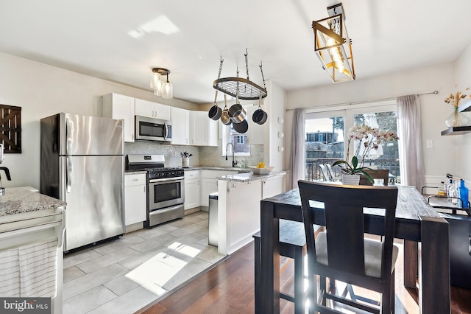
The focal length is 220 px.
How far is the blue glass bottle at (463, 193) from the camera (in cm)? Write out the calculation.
Edge pixels: (462, 178), (464, 208)
Actual span ≈ 32.5 cm
Span in pixels = √((464 - 462)² + (208 - 178)²) = 30 px
Depth = focal length × actual span / span in pixels = 220 × 32.5 / 30 = 238.3 cm
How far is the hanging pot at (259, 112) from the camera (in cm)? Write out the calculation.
Edge pixels: (262, 98), (253, 121)
Actual span ≈ 34.0 cm
Span in pixels = √((262 - 253)² + (121 - 98)²) = 25 px
Depth = focal length × actual span / span in pixels = 220 × 34.0 / 25 = 299.2 cm
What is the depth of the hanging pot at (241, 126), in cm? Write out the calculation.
Edge pixels: (233, 128), (248, 124)
Actual span ≈ 24.5 cm
Span in pixels = √((248 - 233)² + (128 - 124)²) = 16 px
Depth = focal length × actual span / span in pixels = 220 × 24.5 / 16 = 336.9 cm
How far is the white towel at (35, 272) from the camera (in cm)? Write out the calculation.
Edge pixels: (38, 242), (38, 296)
Actual span ≈ 35.9 cm
Span in pixels = 296 - 242 = 54 px
Depth = focal length × actual span / span in pixels = 220 × 35.9 / 54 = 146.3 cm
